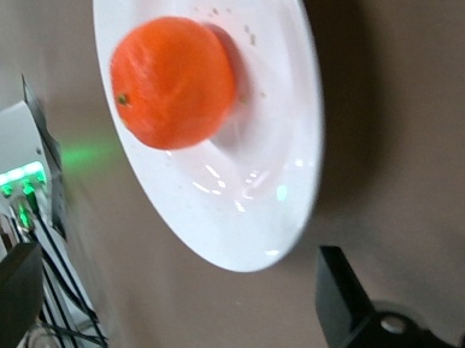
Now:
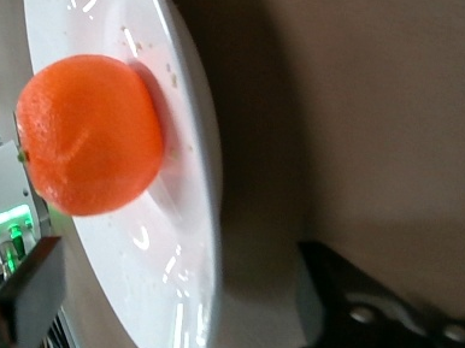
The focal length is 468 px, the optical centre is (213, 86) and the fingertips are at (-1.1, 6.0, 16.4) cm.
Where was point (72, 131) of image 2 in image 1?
[174, 77]
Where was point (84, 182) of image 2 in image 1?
[180, 118]
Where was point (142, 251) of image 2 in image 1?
[203, 183]
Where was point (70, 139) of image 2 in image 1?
[172, 83]
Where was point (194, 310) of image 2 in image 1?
[262, 226]
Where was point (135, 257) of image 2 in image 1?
[195, 188]
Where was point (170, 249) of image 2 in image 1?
[232, 181]
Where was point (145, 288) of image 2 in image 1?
[206, 212]
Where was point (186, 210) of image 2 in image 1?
[252, 148]
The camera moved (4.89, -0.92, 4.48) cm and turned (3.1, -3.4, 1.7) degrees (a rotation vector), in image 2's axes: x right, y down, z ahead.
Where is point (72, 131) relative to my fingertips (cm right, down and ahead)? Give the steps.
In image 1: (174, 77)
Lens distortion: small
With the camera's turn undone = (174, 77) rotated by (-3.1, 3.4, -1.7) degrees = (202, 103)
Shift in x = 202 − 72 = 130 px
Pixels from centre = 202 − 213 = -11 px
Depth = (focal length × move right − pixels from centre × move ahead) ÷ shift = (468 × 4.89 − (-11) × 4.48) ÷ 130 = (2288.52 − (-49.28)) ÷ 130 = 2337.8 ÷ 130 = 18.0 cm
Right of the camera = (x − centre x) × depth ÷ focal length = (72 − 213) × 18.0 ÷ 468 = -5.4 cm
Down from the camera = (y − centre y) × depth ÷ focal length = (131 − 86) × 18.0 ÷ 468 = 1.7 cm
Offset = (right, down, depth) − fingertips = (-5.4, 1.7, 18.0) − (-1.1, 6.0, 16.4) = (-4.3, -4.3, 1.6) cm
Between the fingers? no
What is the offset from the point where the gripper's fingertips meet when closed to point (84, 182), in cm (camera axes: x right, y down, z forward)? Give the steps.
In image 1: (180, 118)
Lens distortion: small
With the camera's turn undone = (180, 118) rotated by (-3.1, 3.4, -1.7) degrees = (209, 144)
Shift in x = 209 − 84 = 125 px
Pixels from centre = 209 − 213 = -4 px
Depth = (focal length × move right − pixels from centre × move ahead) ÷ shift = (468 × 4.89 − (-4) × 4.48) ÷ 125 = (2288.52 − (-17.92)) ÷ 125 = 2306.44 ÷ 125 = 18.5 cm
Right of the camera = (x − centre x) × depth ÷ focal length = (84 − 213) × 18.5 ÷ 468 = -5.1 cm
Down from the camera = (y − centre y) × depth ÷ focal length = (182 − 86) × 18.5 ÷ 468 = 3.8 cm
Offset = (right, down, depth) − fingertips = (-5.1, 3.8, 18.5) − (-1.1, 6.0, 16.4) = (-4.0, -2.2, 2.1) cm
Between the fingers? no
